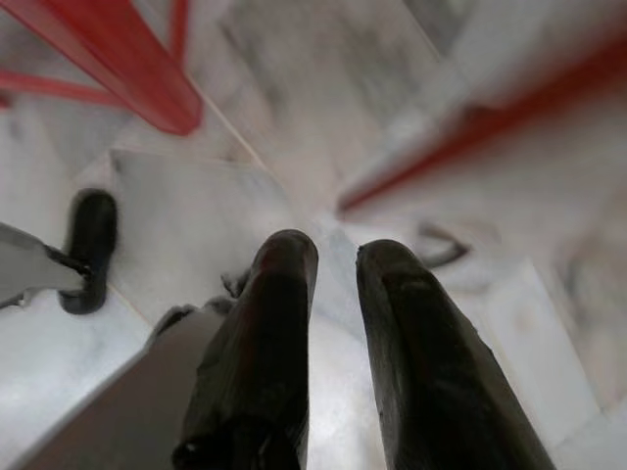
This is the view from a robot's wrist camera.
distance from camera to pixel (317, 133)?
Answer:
About 25.1 inches
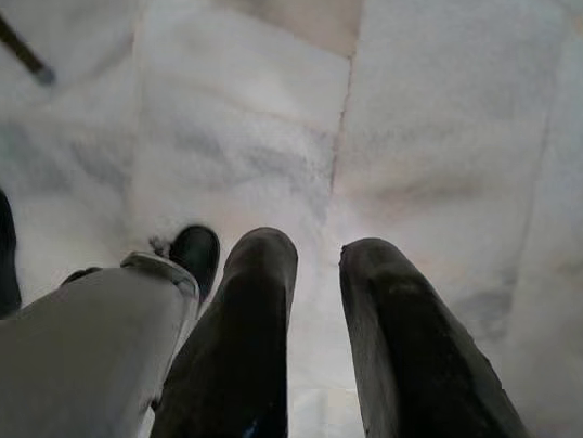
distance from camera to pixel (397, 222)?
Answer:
About 26.5 inches
